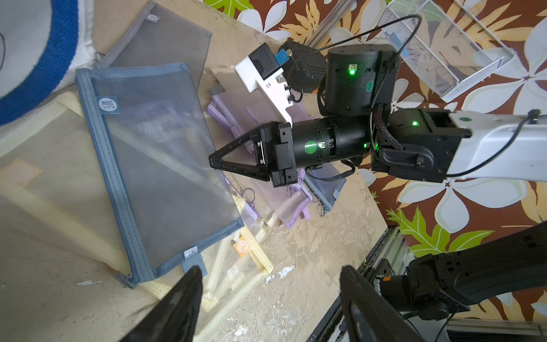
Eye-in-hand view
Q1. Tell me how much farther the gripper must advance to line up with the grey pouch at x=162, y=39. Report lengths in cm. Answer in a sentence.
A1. Along the gripper's pointing direction, the grey pouch at x=162, y=39 lies ahead of the fingertips by 34.4cm.

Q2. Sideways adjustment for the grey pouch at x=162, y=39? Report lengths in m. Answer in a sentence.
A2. In the left-right direction, the grey pouch at x=162, y=39 is displaced from the claw by 0.197m to the left.

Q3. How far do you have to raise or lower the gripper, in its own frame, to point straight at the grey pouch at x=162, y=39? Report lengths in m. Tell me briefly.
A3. It's 0.127m up in the gripper's frame.

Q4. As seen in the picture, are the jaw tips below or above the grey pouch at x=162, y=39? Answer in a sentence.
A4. The jaw tips appear below the grey pouch at x=162, y=39 in the picture.

